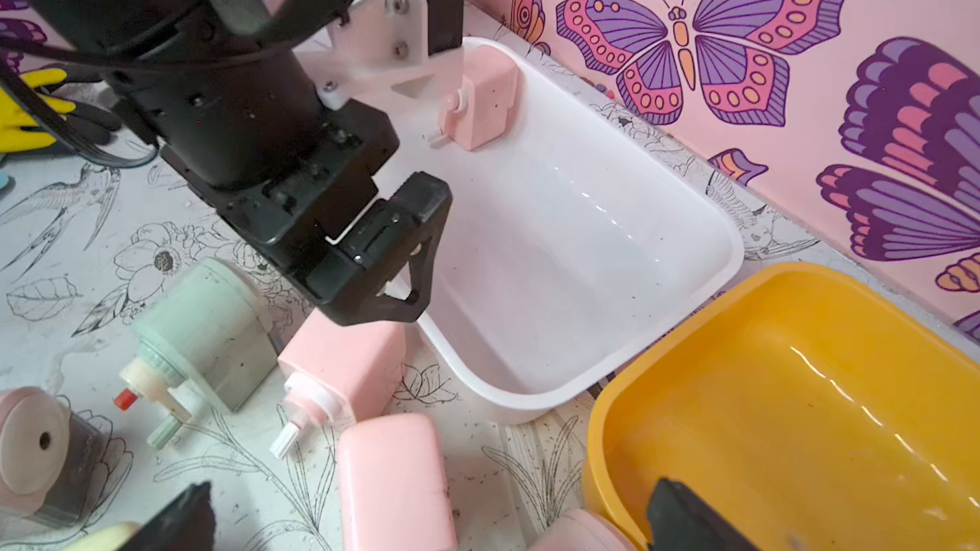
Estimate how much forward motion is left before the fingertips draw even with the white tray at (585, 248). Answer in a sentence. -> The remaining forward travel before the fingers are even with the white tray at (585, 248) is 31.3 centimetres.
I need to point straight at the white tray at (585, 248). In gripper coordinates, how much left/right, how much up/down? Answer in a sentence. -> To line the gripper up with the white tray at (585, 248) in its own frame, it should move 13.6 centimetres right and 9.3 centimetres down.
